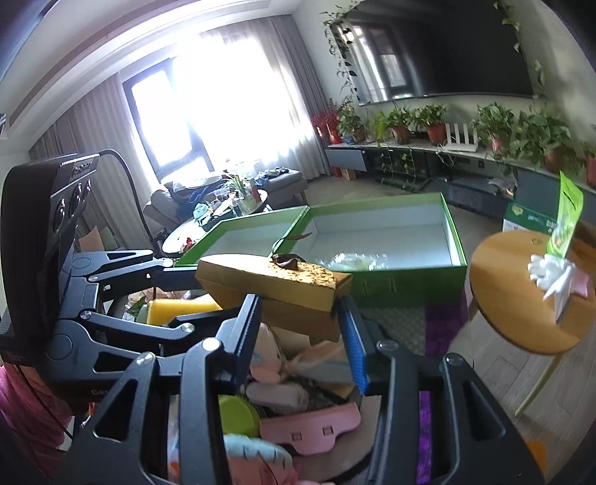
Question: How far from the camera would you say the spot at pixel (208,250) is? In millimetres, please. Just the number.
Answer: 563

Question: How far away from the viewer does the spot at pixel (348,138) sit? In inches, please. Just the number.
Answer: 83

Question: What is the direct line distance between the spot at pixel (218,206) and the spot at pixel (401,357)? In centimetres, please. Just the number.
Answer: 128

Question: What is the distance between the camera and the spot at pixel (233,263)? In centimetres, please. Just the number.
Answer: 14

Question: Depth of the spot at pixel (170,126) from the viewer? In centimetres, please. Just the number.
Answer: 213

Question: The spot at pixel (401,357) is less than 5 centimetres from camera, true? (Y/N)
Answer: N

